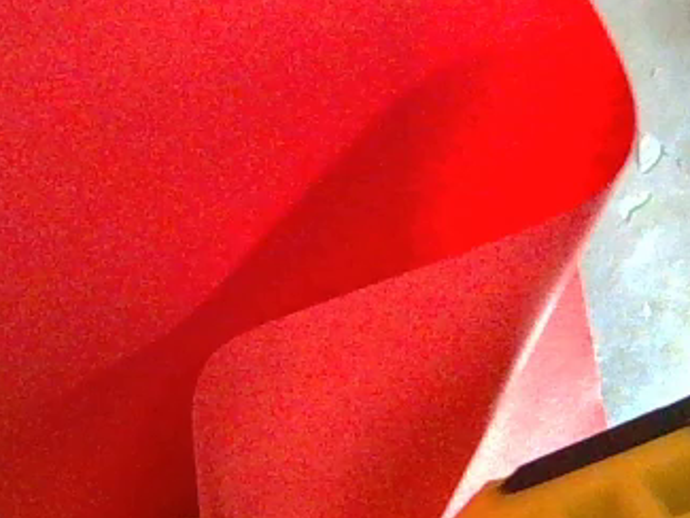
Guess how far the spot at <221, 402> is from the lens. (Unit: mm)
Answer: 89 millimetres.
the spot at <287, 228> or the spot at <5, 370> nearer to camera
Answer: The spot at <5, 370>.
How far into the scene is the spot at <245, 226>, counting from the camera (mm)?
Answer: 89 millimetres.
